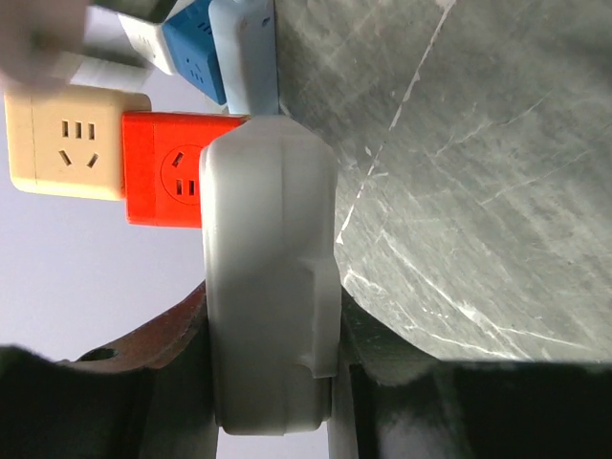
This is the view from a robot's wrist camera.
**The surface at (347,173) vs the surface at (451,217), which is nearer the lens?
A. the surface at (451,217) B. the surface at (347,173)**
A.

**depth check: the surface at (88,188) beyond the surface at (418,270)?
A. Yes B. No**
B.

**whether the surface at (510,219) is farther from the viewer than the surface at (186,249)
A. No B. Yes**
A.

